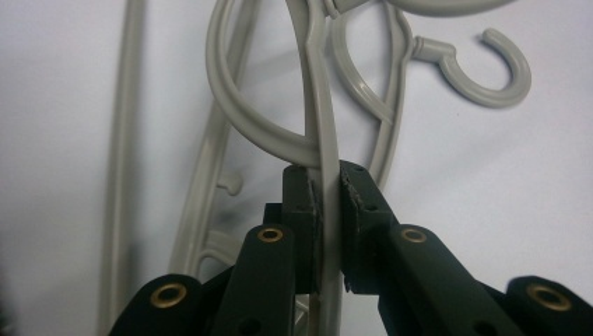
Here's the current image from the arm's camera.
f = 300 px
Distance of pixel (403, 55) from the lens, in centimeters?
19.4 centimeters.
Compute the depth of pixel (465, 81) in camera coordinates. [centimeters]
18.9 centimeters.
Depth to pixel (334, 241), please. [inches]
3.5 inches.
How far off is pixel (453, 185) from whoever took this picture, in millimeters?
166 millimeters.
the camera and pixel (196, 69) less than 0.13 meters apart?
Nope.
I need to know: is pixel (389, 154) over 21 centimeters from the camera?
Nope.
